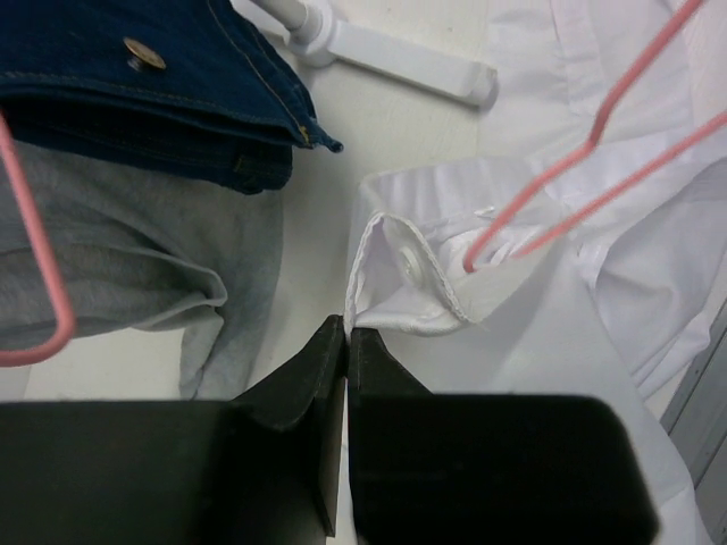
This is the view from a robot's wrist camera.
The photo places pixel [606, 368] at a depth of 21.7 cm.
The actual distance between pixel [120, 287] and pixel [49, 141] is close to 12.9 cm.
Relative to the camera, pixel [582, 422] sits at a depth of 3.3 cm.
Pixel [49, 141] lies at roughly 18.3 cm from the camera.
